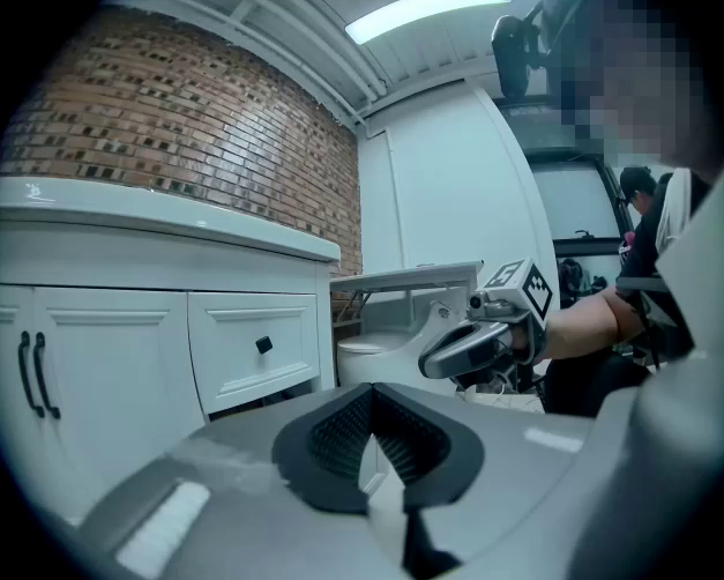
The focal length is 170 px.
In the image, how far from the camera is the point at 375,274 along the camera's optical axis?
0.673 metres

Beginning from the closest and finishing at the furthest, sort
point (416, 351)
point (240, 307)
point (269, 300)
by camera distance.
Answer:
point (240, 307), point (269, 300), point (416, 351)

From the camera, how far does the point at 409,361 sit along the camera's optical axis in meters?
0.688

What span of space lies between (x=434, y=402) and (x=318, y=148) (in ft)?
5.124

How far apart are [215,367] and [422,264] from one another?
47.17 inches

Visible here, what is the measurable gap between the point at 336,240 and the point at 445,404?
4.022ft

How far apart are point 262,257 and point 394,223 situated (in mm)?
1145

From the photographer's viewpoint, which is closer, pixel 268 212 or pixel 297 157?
pixel 268 212

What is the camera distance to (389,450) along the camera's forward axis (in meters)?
0.078

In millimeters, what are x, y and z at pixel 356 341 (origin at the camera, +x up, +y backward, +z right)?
(-263, -869, -30)

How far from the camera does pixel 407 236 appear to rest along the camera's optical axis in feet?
4.058

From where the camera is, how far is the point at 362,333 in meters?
1.274

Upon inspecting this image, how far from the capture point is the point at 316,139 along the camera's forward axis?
108.3 cm

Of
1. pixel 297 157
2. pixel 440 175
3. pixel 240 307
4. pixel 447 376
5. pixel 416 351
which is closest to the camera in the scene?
pixel 447 376

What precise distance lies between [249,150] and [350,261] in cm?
96.0

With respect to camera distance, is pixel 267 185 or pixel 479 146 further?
pixel 479 146

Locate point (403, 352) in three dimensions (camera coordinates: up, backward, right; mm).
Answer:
(-266, -699, 175)

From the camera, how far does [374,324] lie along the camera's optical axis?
4.244 feet

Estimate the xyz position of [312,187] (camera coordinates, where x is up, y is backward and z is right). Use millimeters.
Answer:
(681, -1044, -330)

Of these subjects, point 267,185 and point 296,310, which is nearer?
point 296,310

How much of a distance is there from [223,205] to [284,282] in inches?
24.37

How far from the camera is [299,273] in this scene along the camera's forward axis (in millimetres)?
427

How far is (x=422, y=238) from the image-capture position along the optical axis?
1.181 metres
